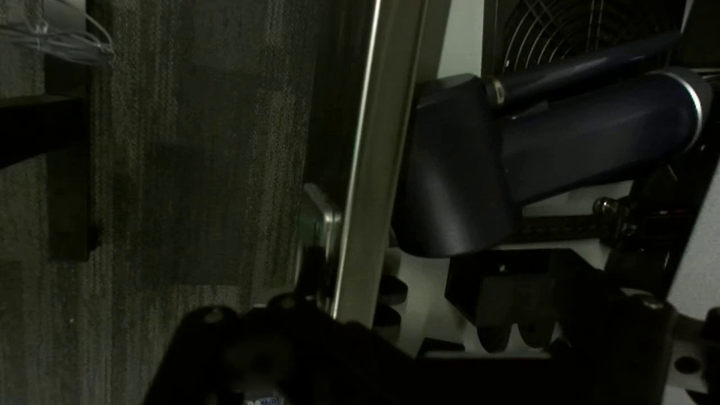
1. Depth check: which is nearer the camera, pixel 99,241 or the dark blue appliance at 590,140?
Of pixel 99,241 and the dark blue appliance at 590,140, the one in front from the camera's view is the dark blue appliance at 590,140.
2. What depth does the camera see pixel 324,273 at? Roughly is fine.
The distance between the lens and pixel 324,273 is 14 centimetres.
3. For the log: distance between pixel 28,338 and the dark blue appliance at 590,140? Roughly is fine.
The 3D distance between pixel 28,338 and the dark blue appliance at 590,140 comes to 124 centimetres.
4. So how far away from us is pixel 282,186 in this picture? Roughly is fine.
The estimated depth of pixel 282,186 from the camera is 105 centimetres.
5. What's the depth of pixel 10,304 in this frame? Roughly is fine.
The range from the camera to pixel 10,304 is 95 centimetres.
